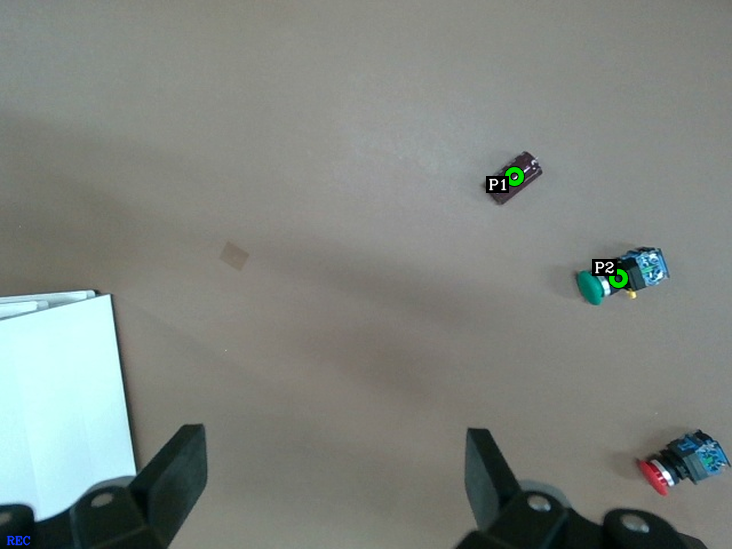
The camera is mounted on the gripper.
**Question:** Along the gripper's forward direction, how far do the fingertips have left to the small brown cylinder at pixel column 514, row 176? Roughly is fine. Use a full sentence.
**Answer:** The small brown cylinder at pixel column 514, row 176 lies ahead of the gripper tips, along the gripper axis, by 12 inches.

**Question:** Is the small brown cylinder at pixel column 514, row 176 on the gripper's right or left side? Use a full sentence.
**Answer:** The lateral correction needed for the small brown cylinder at pixel column 514, row 176 is to the right.

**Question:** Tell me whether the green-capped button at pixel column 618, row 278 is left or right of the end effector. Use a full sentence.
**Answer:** Relative to the end effector, the green-capped button at pixel column 618, row 278 falls on the right.

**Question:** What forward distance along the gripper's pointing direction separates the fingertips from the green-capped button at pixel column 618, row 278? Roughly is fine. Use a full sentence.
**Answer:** In the pointing direction, the distance still to close between the jaws and the green-capped button at pixel column 618, row 278 is 11 inches.

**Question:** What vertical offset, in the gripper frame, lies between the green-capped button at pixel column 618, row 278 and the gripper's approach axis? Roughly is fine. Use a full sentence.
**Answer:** The vertical component of the green-capped button at pixel column 618, row 278's offset from the gripper axis, in the wrist image, is 1 inch up.

